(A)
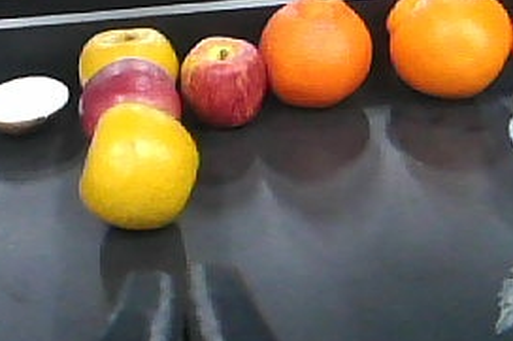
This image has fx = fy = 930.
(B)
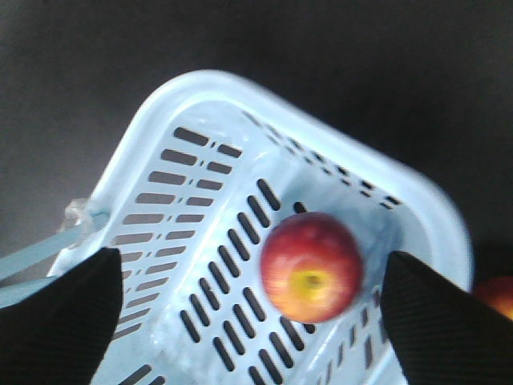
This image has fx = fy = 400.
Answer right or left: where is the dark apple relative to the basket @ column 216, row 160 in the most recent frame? right
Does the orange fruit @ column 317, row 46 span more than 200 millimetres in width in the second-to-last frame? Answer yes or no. no
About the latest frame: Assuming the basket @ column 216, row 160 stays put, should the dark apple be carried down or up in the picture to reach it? up
